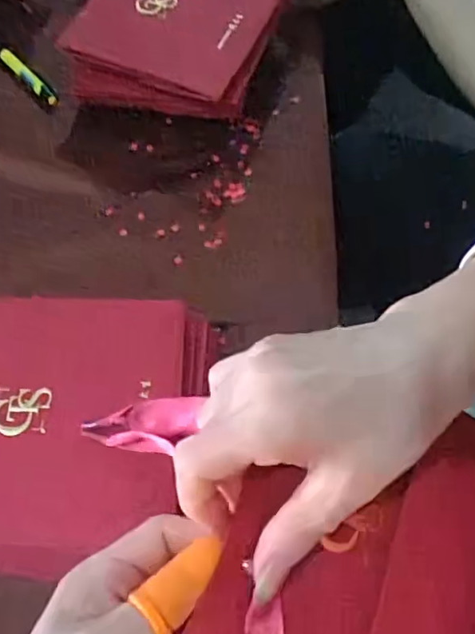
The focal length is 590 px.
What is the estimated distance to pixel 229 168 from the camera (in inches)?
18.42

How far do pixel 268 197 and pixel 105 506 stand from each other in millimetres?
264

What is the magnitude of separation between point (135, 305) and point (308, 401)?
0.566ft

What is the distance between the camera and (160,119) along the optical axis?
482 mm

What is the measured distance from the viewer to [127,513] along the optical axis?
29.7cm

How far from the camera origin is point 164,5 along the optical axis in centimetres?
47.9

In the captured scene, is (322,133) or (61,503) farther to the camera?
(322,133)

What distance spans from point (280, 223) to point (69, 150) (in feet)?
0.581

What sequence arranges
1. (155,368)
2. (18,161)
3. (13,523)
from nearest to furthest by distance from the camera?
(13,523), (155,368), (18,161)

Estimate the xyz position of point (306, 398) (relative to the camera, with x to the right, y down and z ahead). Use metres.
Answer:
(0.023, 0.028, 0.198)

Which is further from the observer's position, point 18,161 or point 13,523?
point 18,161

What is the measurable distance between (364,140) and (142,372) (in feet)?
1.167

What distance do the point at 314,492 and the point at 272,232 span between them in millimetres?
271

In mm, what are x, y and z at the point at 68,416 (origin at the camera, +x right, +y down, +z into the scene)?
(-92, 54, 317)

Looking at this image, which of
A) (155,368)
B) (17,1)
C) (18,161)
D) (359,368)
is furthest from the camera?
(17,1)

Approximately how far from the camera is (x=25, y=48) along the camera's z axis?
520mm

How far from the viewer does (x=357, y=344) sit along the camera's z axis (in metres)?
0.220

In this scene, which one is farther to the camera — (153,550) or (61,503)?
(61,503)

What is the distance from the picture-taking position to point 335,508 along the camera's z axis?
0.209 m

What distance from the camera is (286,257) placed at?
445 millimetres

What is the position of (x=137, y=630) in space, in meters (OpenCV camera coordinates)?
(-0.035, 0.109, 0.200)

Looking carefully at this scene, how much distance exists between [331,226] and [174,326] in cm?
17.5

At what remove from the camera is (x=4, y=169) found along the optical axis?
1.542 ft
